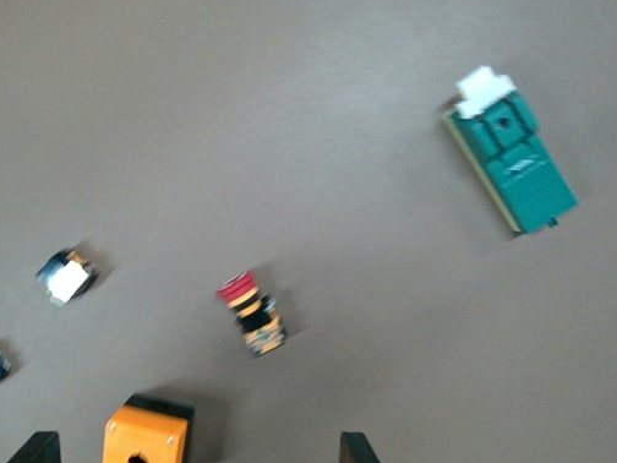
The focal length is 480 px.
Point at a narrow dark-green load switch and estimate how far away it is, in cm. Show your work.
Pixel: (493, 124)
Edge pixels: (464, 78), (555, 224)
Apparent size = sqrt((555 - 464)^2 + (224 - 78)^2) = 172 px
Real size ≈ 14.0 cm
Depth = focal length * real size / apparent size = 480 * 14.0 / 172 = 39.1 cm
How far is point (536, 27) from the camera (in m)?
0.381
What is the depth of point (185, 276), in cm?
47.3
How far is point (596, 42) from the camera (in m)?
0.376
